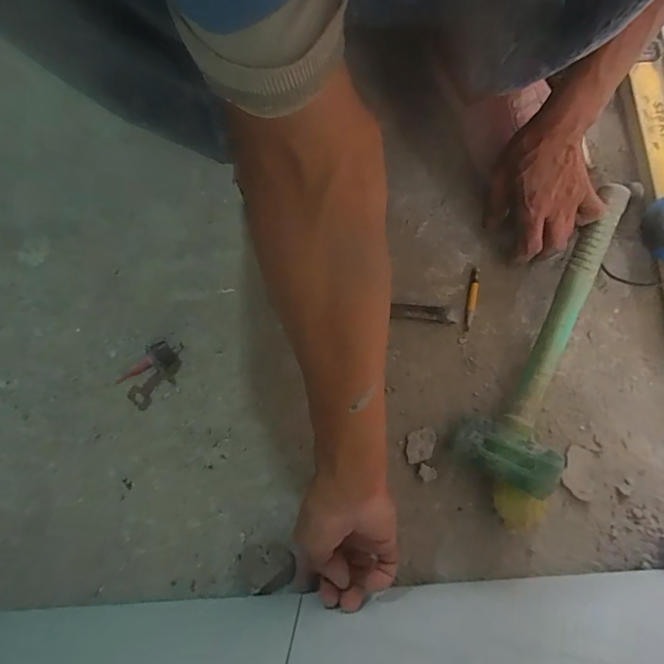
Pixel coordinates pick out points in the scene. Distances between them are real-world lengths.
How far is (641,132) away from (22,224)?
0.725 m

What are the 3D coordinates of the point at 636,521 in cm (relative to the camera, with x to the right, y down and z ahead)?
(29.7, 18.4, 43.6)

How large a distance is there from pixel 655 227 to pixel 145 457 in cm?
56.5

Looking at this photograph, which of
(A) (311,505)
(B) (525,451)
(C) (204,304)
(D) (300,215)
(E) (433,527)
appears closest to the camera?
(D) (300,215)

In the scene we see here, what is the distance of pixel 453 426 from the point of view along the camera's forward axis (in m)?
0.454

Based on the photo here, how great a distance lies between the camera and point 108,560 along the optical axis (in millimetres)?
443

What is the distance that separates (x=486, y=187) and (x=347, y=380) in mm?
327

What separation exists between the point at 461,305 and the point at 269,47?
0.364 meters

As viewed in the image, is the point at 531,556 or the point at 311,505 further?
the point at 531,556

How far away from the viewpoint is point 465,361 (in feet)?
1.545

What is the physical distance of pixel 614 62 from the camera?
0.356m

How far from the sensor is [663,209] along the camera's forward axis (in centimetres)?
44.0

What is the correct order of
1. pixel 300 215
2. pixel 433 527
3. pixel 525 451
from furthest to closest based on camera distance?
pixel 433 527, pixel 525 451, pixel 300 215

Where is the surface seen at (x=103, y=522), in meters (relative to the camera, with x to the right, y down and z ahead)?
(-0.226, 0.189, 0.450)

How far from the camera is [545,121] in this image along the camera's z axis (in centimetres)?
40.1

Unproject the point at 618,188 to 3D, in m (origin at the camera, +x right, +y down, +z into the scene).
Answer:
(0.298, -0.150, 0.458)

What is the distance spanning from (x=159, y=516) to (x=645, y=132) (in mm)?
679

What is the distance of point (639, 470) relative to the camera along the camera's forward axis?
1.474ft

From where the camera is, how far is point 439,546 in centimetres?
44.0

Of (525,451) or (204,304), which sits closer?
(525,451)

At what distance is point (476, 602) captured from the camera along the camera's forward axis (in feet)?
1.291

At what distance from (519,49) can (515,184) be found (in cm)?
12.3

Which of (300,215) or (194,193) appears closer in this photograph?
(300,215)
